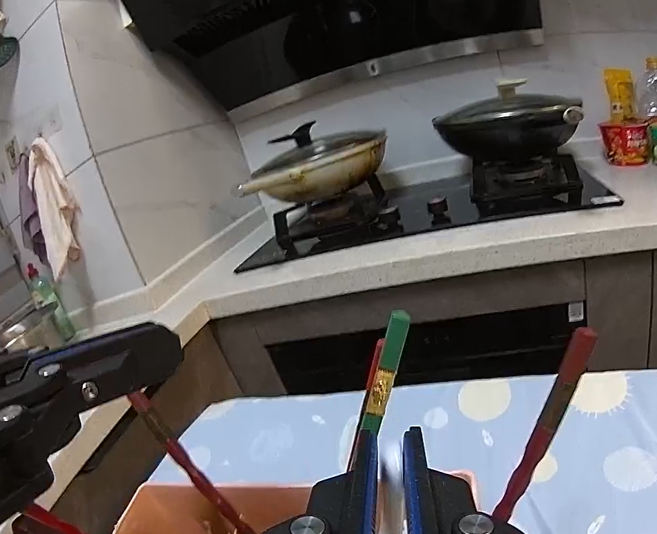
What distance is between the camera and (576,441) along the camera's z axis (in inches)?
11.39

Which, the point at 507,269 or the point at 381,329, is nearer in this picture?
the point at 507,269

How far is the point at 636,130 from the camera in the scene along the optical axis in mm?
771

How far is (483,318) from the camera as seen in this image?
0.65 metres

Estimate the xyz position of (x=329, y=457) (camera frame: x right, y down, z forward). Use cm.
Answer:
(-0.2, 17.8, 37.4)

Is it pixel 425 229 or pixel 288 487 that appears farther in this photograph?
pixel 425 229

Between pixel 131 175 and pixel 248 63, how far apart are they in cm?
44.1

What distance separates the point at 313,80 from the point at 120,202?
0.59 metres

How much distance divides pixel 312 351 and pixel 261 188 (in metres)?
0.36

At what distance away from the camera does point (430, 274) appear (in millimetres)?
638

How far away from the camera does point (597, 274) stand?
0.56m

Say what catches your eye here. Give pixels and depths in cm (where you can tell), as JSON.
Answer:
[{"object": "black gas hob", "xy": [430, 220], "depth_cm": 77.0}, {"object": "gold band", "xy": [381, 391]}]

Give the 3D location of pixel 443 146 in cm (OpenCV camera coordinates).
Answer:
(30.1, -33.5, 110.5)

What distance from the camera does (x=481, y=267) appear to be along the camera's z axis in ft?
2.00

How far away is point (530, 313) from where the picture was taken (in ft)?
2.05

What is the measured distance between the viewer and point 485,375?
2.287 feet

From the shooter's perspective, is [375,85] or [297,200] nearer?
[297,200]

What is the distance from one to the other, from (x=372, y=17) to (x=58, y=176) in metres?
0.79
